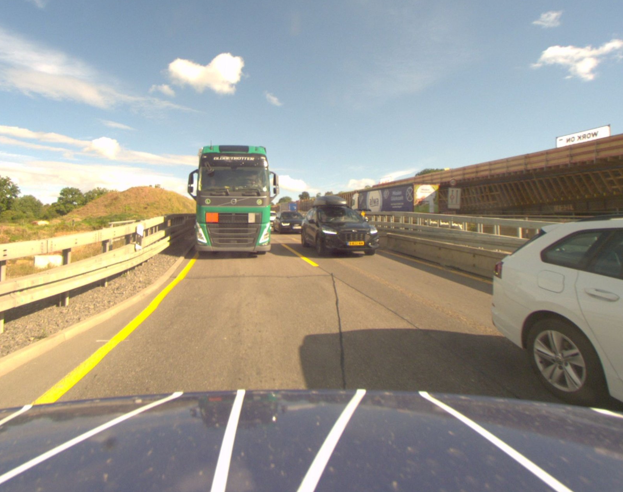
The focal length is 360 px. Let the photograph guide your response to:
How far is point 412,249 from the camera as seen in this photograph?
40.2 feet

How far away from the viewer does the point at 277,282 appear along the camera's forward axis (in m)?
8.38

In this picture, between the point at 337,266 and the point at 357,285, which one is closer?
the point at 357,285

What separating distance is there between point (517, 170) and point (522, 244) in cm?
3181

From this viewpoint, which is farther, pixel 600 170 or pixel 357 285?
pixel 600 170

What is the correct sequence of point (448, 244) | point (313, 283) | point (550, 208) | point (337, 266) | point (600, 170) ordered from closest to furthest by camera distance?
point (313, 283) < point (337, 266) < point (448, 244) < point (600, 170) < point (550, 208)

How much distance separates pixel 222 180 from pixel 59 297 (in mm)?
8528

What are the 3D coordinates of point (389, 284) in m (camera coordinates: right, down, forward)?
(1.57, 0.81, 8.36)

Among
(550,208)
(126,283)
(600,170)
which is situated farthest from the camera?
(550,208)

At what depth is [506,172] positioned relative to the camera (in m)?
32.9

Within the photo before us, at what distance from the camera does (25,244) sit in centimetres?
5709

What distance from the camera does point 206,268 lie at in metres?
9.93

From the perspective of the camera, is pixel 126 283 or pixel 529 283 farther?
pixel 126 283

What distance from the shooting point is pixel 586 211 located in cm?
3009

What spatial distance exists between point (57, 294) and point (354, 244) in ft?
28.5

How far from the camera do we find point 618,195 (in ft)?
90.7

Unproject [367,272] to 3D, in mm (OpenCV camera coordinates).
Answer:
(1343, 673, 10014)

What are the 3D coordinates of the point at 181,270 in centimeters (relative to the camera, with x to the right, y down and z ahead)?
(-364, 71, 943)

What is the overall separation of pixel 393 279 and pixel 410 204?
2839 cm

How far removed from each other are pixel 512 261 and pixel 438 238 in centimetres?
942

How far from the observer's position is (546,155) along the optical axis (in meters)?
29.4

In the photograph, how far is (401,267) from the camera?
1098cm

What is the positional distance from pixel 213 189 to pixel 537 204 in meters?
31.9
